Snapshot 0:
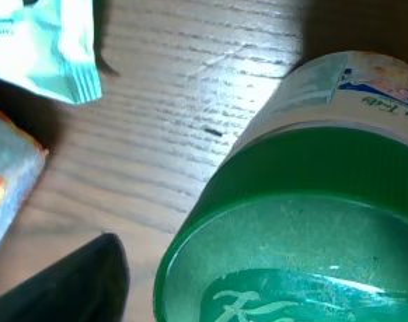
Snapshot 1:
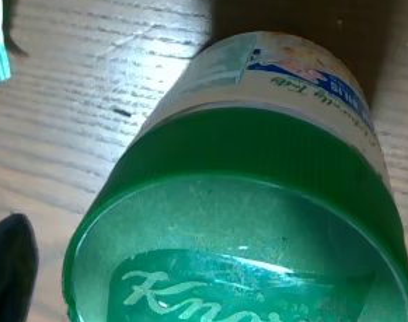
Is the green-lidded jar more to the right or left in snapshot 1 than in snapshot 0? left
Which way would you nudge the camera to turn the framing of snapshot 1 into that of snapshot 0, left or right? left
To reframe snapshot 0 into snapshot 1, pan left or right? right
